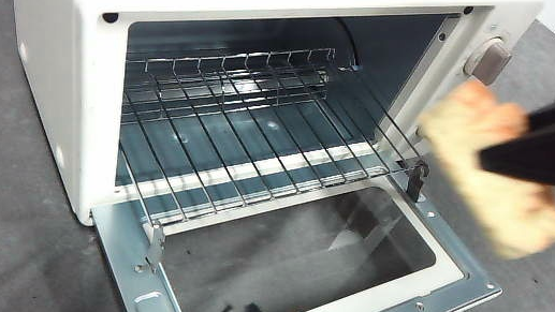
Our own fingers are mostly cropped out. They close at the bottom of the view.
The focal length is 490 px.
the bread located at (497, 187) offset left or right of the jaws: right by 12.0 centimetres
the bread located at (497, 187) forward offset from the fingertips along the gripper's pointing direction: 10.3 centimetres
